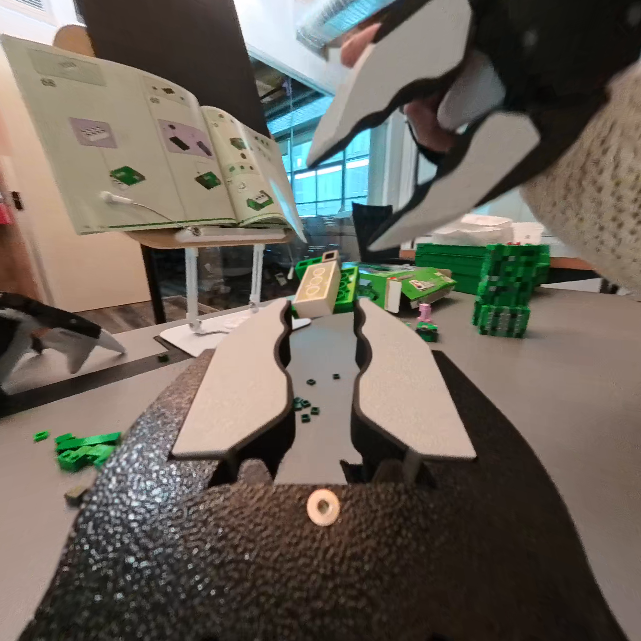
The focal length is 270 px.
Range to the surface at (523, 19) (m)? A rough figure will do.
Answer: Its depth is about 0.11 m.
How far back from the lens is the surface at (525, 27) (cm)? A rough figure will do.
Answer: The depth is 11 cm.
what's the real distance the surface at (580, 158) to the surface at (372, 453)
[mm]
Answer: It's about 230 mm.
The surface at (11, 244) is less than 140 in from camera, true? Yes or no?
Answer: yes
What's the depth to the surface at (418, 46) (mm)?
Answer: Approximately 118 mm.
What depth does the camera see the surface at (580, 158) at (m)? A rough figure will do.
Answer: Maybe 0.17 m.
